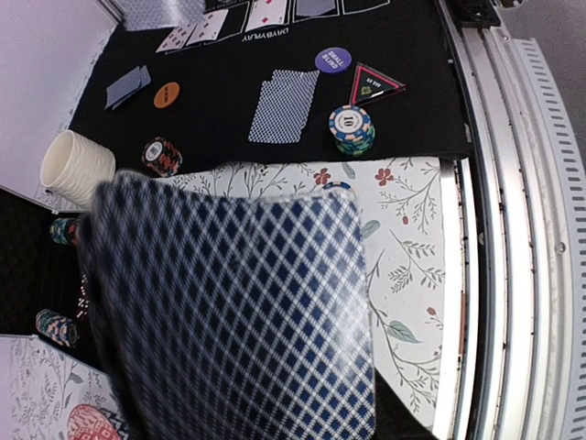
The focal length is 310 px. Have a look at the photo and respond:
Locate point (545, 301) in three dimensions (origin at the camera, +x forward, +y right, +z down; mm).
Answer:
(213, 234, 78)

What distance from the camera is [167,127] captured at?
407 millimetres

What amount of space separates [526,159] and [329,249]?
317 mm

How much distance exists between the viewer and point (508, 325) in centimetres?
22.2

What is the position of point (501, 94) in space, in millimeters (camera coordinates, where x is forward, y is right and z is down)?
(285, 243, -140)

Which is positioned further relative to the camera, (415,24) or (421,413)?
(415,24)

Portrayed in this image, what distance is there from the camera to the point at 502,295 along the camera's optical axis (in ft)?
0.76

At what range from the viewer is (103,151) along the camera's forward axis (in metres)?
0.40

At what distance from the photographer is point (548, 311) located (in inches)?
8.25

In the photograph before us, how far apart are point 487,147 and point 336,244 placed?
30.2 centimetres

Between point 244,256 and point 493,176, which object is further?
point 493,176

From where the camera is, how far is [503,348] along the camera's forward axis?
0.22 meters

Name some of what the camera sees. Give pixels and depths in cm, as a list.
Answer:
- orange disc (166, 94): 43.0 cm
- deck (239, 313): 5.2 cm

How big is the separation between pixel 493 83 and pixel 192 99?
395 mm

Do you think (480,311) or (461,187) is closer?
(480,311)

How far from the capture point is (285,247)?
53mm

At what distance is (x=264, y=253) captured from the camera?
0.173 ft

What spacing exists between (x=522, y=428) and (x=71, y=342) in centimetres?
52.2
